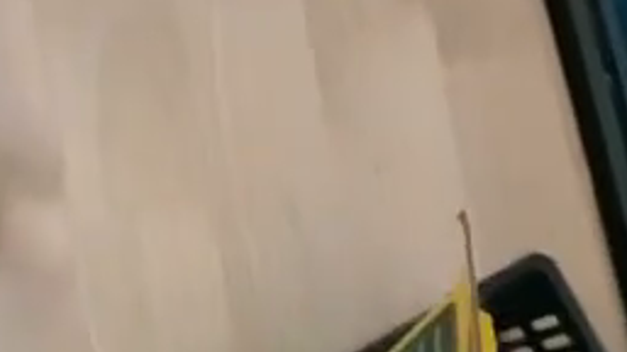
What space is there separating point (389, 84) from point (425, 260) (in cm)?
6.9

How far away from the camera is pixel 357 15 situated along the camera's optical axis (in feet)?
1.021

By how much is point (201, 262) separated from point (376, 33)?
0.110m

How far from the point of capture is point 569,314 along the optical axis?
0.770 feet

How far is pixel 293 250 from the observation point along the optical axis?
0.283m

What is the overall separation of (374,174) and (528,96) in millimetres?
71

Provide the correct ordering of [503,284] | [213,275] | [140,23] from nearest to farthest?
[503,284] < [213,275] < [140,23]

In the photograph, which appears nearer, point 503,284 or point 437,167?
point 503,284

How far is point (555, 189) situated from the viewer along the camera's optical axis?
299mm

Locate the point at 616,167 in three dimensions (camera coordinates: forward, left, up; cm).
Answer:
(30.1, -11.9, 0.4)

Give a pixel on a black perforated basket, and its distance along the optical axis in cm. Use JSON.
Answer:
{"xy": [552, 341], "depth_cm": 24.0}

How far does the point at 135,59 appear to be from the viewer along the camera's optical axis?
0.298 m

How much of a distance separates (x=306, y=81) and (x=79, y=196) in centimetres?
9.1

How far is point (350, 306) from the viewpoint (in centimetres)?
27.9

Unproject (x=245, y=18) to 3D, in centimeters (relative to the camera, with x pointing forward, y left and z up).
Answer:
(30.7, 2.4, 5.8)

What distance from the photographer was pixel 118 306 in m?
0.273

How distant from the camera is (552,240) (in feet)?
0.962

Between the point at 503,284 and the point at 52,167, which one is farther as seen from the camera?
the point at 52,167
